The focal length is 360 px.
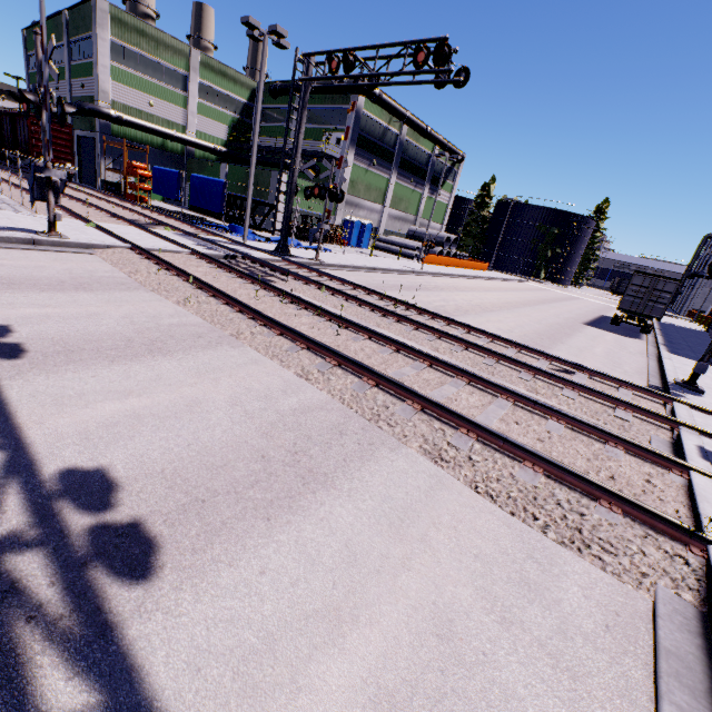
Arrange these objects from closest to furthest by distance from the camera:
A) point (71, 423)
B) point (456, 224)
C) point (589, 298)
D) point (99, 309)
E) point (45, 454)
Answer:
point (45, 454)
point (71, 423)
point (99, 309)
point (589, 298)
point (456, 224)

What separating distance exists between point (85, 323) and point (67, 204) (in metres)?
18.0

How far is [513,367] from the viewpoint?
9188 millimetres

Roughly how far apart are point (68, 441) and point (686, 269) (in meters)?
104

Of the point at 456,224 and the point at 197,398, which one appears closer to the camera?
the point at 197,398

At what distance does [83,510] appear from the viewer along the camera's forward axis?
296 cm

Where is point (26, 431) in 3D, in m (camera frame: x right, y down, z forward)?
(-3.37, 0.77, 3.64)

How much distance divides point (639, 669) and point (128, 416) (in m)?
5.36

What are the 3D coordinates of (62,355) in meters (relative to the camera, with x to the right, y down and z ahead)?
(-4.25, -0.01, 5.16)

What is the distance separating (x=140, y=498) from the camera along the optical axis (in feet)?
10.4

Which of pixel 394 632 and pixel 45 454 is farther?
pixel 45 454

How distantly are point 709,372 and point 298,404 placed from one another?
1714cm

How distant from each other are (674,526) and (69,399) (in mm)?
7190

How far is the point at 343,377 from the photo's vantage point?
250 inches

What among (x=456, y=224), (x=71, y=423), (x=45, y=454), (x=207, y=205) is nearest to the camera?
(x=45, y=454)

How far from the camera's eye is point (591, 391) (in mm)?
8148

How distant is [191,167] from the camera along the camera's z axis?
127ft

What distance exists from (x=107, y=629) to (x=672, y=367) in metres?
17.1

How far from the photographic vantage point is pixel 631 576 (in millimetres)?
3531

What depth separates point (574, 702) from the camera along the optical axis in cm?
243

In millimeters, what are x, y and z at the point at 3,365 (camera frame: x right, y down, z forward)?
(-4563, 123, 4613)

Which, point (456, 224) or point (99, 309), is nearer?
point (99, 309)

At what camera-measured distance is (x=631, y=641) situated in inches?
116
